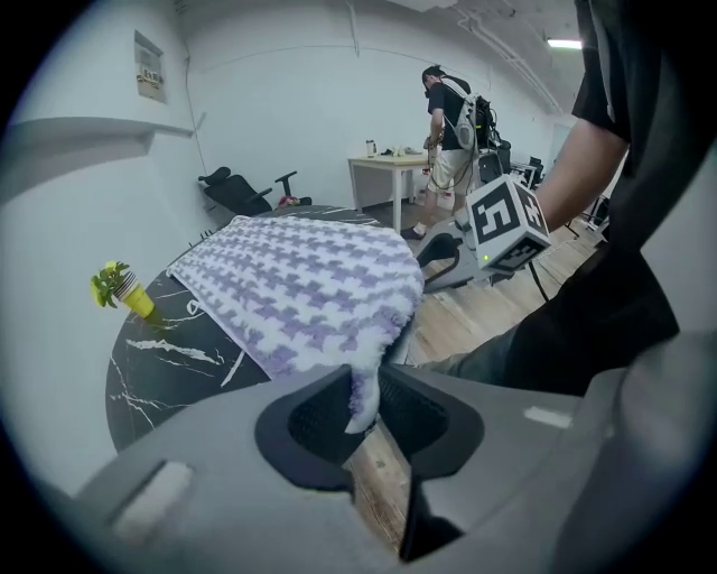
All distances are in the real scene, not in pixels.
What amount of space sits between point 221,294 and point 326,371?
275mm

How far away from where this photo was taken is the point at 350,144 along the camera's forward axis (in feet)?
5.425

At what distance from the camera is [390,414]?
0.092 metres

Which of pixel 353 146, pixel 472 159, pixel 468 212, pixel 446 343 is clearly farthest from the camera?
pixel 353 146

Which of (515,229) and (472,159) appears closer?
(515,229)

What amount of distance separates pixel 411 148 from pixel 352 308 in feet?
8.612

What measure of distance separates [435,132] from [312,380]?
186.1cm

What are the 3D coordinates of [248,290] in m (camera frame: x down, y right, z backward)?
(0.015, -0.185, -0.246)

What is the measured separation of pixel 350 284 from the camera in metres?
0.231

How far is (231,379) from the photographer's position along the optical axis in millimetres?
152

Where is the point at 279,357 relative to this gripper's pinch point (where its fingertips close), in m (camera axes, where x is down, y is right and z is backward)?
(0.026, -0.094, -0.049)

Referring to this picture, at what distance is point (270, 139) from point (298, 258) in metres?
1.890

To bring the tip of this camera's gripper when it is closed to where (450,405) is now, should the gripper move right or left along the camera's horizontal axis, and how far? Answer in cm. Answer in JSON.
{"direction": "right", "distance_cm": 2.9}

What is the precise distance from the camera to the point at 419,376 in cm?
8.6

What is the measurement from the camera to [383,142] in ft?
5.890

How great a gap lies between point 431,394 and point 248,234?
1.755ft

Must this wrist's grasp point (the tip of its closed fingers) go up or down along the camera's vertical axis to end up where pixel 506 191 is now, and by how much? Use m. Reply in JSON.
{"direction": "up", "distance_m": 0.142}

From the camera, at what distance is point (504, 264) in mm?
151

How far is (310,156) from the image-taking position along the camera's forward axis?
157.3 cm

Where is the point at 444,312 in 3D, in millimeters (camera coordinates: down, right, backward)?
(197, 530, -1018)

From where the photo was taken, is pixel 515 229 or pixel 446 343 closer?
pixel 515 229

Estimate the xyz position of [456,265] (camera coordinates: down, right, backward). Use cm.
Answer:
(-2.3, 13.3, -21.9)

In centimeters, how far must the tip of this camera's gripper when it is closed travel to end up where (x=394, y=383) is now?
2.5

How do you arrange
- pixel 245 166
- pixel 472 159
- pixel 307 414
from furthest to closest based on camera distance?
pixel 245 166, pixel 472 159, pixel 307 414

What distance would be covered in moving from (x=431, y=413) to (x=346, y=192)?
7.484 ft

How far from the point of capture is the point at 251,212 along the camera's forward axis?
1.246m

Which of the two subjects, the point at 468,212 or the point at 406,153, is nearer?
the point at 468,212
